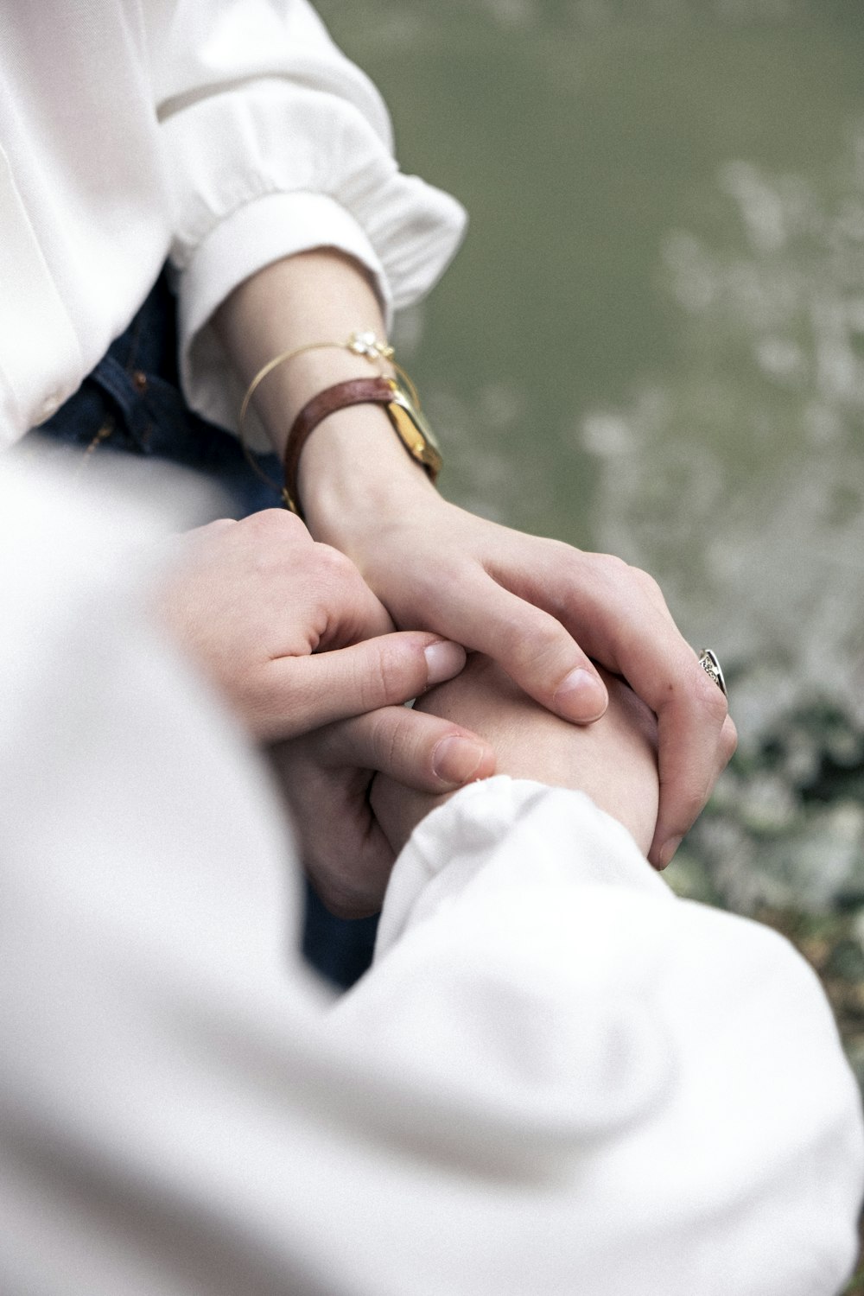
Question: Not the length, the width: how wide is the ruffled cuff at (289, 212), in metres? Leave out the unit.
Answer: 0.102

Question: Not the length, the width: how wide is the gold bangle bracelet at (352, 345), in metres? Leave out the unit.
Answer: 0.063

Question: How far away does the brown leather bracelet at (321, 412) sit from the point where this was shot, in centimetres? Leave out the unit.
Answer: 55.2

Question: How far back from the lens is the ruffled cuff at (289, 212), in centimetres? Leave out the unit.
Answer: 56.4

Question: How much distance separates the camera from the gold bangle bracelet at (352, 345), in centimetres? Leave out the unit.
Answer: 56.2

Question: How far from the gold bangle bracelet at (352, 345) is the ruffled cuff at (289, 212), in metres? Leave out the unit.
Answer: 0.053

